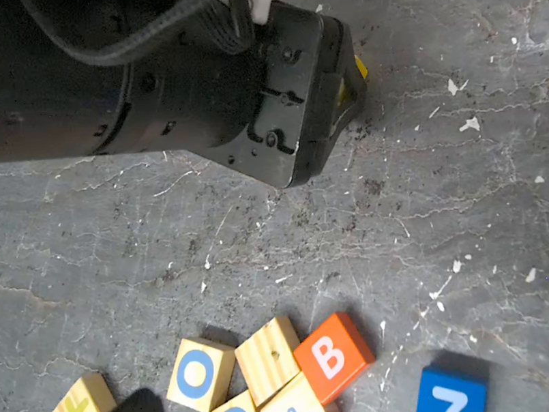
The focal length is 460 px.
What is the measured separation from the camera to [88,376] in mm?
329

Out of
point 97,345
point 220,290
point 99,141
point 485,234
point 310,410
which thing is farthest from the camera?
point 97,345

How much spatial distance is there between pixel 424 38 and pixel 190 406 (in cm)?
23.2

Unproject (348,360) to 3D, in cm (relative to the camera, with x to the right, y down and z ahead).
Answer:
(3.8, 7.0, 23.3)

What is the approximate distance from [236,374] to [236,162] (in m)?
0.133

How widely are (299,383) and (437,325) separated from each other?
74 mm

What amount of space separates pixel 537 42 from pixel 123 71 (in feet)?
0.672

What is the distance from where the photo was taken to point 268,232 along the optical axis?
290mm

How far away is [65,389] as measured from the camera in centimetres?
34.9

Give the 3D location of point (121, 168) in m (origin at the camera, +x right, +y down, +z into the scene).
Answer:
(-0.103, -0.028, 0.366)

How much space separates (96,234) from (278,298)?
0.502 ft

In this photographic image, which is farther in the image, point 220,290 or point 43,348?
point 43,348

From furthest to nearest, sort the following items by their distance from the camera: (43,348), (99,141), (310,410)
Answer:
(43,348)
(310,410)
(99,141)

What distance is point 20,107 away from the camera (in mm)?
124

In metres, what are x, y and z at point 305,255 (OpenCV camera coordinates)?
(0.020, 0.026, 0.273)

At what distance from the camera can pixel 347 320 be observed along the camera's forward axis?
24.3cm

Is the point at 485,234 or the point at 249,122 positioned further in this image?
the point at 485,234

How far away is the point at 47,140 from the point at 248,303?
0.174 meters

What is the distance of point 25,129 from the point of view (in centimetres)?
12.8

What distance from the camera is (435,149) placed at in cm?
24.1

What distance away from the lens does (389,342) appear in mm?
238

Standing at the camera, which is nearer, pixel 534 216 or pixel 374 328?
pixel 534 216

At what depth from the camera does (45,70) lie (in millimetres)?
124
